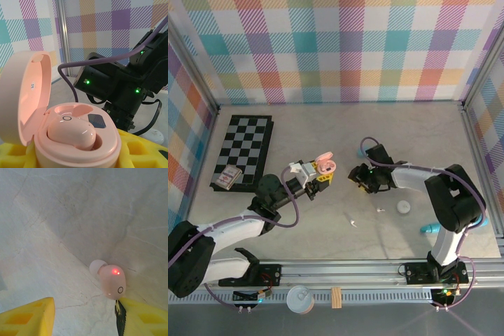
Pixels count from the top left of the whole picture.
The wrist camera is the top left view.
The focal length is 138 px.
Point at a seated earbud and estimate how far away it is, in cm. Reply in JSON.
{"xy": [71, 131], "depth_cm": 5.5}
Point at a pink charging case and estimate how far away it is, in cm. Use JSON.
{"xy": [71, 159], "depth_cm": 4.6}
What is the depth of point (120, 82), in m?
0.241
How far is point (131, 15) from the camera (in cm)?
62.1
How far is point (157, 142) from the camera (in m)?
0.334
